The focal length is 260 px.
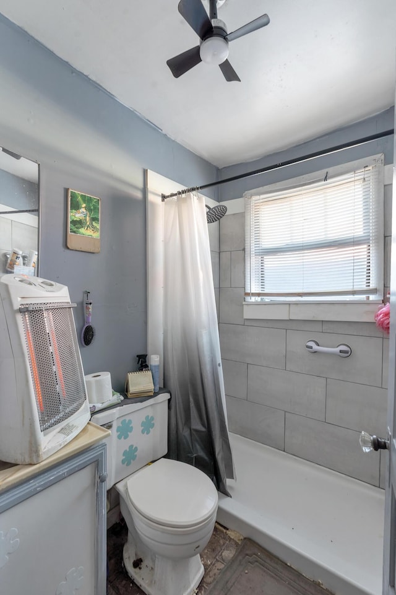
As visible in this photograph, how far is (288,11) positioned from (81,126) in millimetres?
1106

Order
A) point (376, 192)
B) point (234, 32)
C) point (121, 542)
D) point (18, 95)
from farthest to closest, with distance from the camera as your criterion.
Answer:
1. point (376, 192)
2. point (121, 542)
3. point (18, 95)
4. point (234, 32)

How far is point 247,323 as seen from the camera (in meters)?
2.28

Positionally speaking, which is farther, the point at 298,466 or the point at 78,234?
the point at 298,466

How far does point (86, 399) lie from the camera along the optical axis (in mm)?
1058

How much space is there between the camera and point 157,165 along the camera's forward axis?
1.90 m

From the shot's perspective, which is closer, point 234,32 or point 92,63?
point 234,32

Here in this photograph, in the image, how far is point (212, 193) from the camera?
7.95ft

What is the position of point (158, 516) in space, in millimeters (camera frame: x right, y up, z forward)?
(-162, -898, 1083)

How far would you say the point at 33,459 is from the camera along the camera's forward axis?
788mm

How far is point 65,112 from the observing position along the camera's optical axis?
1.37 m

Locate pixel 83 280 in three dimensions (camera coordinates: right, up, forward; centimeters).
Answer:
(-63, 10, 146)

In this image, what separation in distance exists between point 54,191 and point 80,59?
70 cm

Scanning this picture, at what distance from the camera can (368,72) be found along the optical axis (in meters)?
1.42

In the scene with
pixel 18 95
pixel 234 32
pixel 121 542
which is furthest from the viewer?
pixel 121 542

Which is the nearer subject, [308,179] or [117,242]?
[117,242]

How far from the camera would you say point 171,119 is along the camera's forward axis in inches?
71.3

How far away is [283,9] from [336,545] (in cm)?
252

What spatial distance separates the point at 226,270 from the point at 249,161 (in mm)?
988

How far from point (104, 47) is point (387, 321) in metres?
2.09

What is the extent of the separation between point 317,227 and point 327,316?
0.66 m

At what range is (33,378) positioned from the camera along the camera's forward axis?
32.0 inches

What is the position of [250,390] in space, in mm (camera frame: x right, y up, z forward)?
(447, -798, 2250)
